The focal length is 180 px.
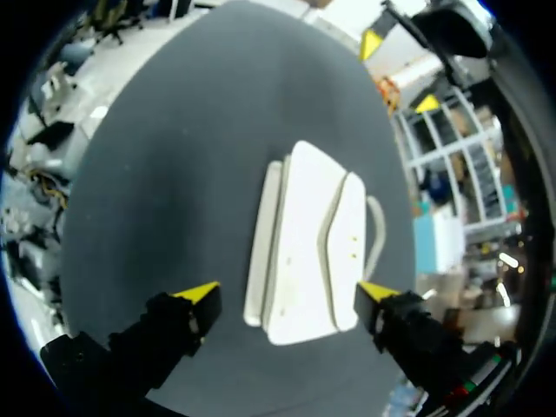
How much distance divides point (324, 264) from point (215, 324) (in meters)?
0.13

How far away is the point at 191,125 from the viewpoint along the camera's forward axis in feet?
0.62

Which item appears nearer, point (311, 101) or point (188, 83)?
point (188, 83)

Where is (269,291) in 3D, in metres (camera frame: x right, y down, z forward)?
(-0.014, 0.062, 0.146)

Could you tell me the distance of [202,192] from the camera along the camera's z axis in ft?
0.61

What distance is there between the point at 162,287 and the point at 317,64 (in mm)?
572

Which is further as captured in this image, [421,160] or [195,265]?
[421,160]

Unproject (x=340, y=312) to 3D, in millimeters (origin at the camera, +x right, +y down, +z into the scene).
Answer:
(58, 102, 173)

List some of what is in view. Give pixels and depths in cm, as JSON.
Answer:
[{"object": "bag", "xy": [300, 253], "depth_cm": 16.2}]

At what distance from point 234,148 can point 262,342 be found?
23.9 centimetres

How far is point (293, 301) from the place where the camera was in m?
0.15

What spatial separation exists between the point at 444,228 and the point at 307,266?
1.75 meters

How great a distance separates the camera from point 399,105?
8.562 feet

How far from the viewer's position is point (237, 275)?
188 mm

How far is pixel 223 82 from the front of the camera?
221mm

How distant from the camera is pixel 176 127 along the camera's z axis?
0.585 feet

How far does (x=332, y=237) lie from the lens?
181mm

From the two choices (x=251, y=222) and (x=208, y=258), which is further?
(x=251, y=222)
